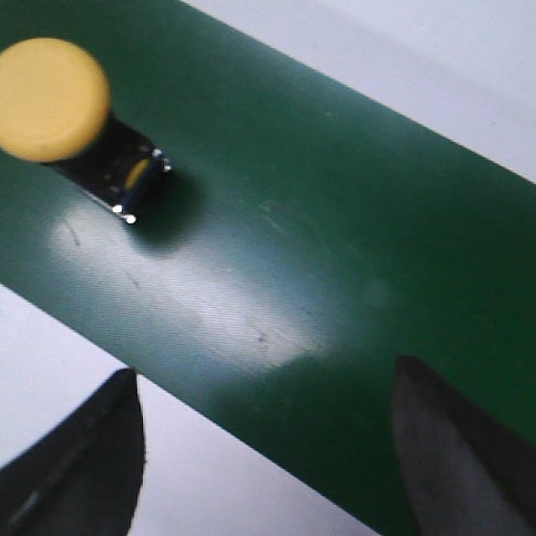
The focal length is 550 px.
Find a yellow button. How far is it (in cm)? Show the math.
Location: (42, 95)
Opposite edges: (44, 38), (44, 161)
Span in pixels = 161 - 38 = 123 px
Physical span ≈ 3.2 cm
Distance = focal length * physical span / span in pixels = 550 * 3.2 / 123 = 14.3 cm
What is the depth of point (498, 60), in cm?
31.2
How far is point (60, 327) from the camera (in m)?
0.294
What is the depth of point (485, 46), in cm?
31.4
